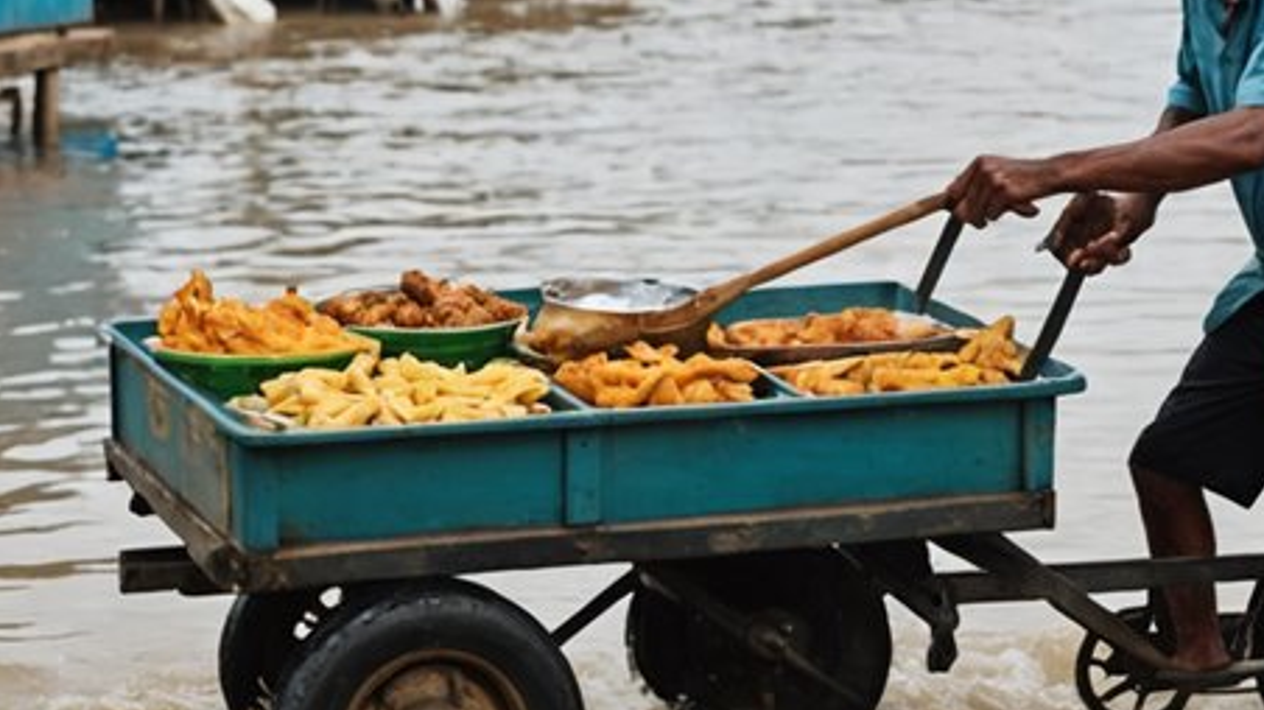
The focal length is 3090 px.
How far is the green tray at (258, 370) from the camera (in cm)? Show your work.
Endpoints: (147, 348), (355, 354)
True span ≈ 37.8 cm
Span in the image = √((355 − 147)² + (354 − 348)²) = 208 px
Distance = focal length × true span ÷ span in the image = 3090 × 37.8 ÷ 208 = 561.5 cm
